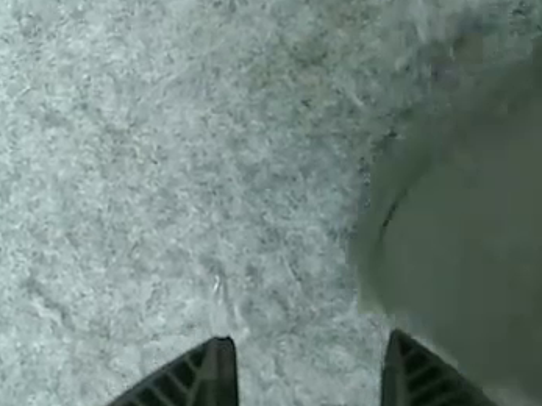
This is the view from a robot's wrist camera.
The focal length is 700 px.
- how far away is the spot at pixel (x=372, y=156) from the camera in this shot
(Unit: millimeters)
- 226 millimeters.
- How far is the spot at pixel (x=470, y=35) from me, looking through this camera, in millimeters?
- The depth is 224 millimeters.
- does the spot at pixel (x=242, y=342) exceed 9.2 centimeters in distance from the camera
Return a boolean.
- True
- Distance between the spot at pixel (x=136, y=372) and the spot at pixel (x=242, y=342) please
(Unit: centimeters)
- 3.7 centimeters
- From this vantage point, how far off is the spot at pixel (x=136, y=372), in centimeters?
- It's 23.2 centimeters away.
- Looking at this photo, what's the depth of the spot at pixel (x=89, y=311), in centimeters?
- 23.5 centimeters, roughly.
